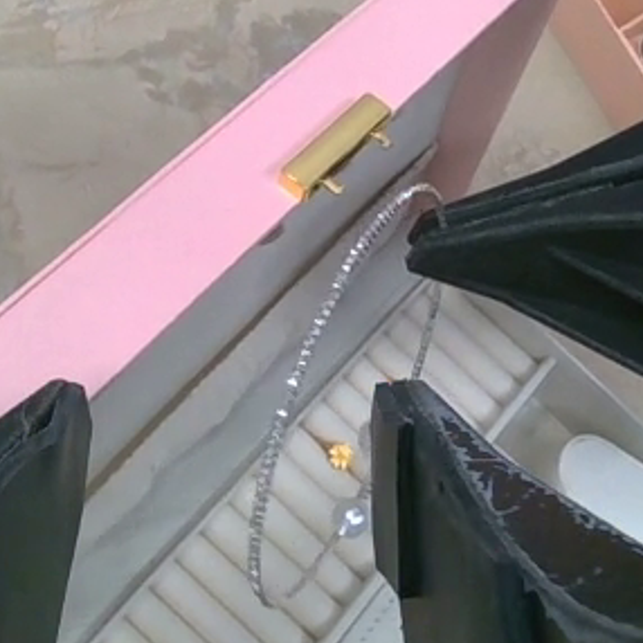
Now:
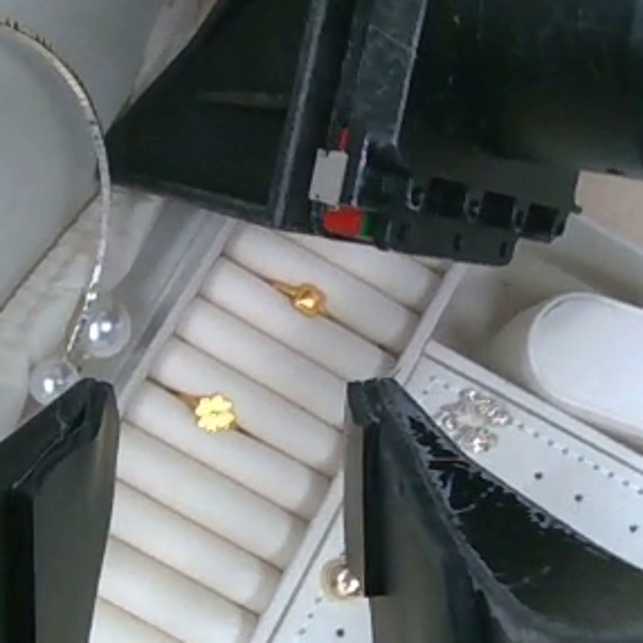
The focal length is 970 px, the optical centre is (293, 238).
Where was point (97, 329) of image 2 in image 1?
[281, 373]
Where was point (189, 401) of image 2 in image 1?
[324, 445]
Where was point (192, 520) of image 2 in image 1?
[313, 525]
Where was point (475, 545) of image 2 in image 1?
on the gripper
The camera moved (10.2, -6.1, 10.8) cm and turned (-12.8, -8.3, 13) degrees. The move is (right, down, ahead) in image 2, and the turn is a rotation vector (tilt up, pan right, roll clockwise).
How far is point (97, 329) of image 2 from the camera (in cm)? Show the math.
In image 1: (281, 373)
Lens distortion: small
Without the rotation = (281, 373) rotated by (12.8, 8.3, -13) degrees = (428, 140)
Disparity in x = 428 − 97 = 331 px
Pixels from centre = 428 − 293 = 135 px
Depth = (focal length × move right − pixels from centre × move ahead) / disparity = (970 × 10.2 − 135 × 10.8) / 331 = (9894 − 1458) / 331 = 8436 / 331 = 25.5 cm
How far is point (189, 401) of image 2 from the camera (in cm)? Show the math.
In image 1: (324, 445)
Lens distortion: small
Without the rotation = (324, 445) rotated by (12.8, 8.3, -13) degrees = (485, 200)
Disparity in x = 485 − 189 = 296 px
Pixels from centre = 485 − 293 = 192 px
Depth = (focal length × move right − pixels from centre × move ahead) / disparity = (970 × 10.2 − 192 × 10.8) / 296 = (9894 − 2073.6) / 296 = 7820.4 / 296 = 26.4 cm
